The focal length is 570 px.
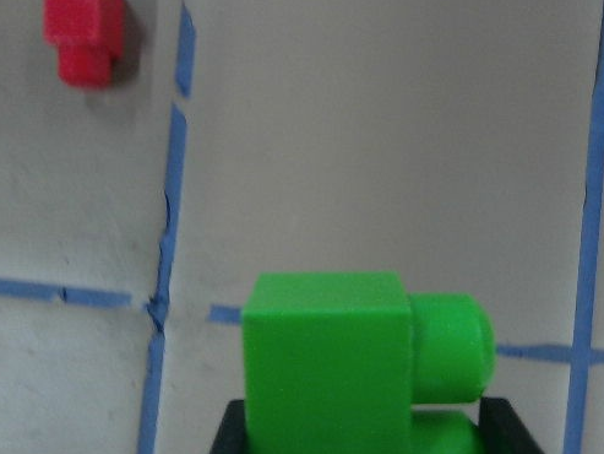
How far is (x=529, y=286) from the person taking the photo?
12.32 inches

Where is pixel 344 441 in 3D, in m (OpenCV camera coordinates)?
(0.010, 0.048, 0.128)

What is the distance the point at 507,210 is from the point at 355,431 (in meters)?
0.220

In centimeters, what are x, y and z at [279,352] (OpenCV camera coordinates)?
(-0.5, 2.8, 12.6)

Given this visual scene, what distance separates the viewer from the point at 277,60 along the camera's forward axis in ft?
1.070

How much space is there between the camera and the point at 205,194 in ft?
1.081

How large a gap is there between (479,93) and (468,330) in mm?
214

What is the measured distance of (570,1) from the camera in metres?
0.312

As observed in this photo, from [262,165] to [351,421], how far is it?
21.7cm

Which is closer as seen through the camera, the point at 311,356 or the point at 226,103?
the point at 311,356

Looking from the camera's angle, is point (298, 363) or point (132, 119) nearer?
point (298, 363)

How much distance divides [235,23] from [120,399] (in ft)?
0.740

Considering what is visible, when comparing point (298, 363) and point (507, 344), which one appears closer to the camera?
point (298, 363)

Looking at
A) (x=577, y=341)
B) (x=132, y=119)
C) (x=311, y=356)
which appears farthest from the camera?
(x=132, y=119)

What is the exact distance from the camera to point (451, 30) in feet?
1.041

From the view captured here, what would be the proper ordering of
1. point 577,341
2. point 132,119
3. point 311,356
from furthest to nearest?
point 132,119 > point 577,341 > point 311,356

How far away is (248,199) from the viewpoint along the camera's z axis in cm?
32.7

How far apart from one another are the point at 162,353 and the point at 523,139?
238 mm

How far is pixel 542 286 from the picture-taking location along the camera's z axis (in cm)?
31.2

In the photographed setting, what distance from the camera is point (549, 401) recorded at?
1.021 ft

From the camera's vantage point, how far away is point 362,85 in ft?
1.056

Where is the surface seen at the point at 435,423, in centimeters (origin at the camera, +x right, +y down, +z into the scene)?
(3.4, 5.0, 14.3)

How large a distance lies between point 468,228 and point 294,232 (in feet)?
0.321
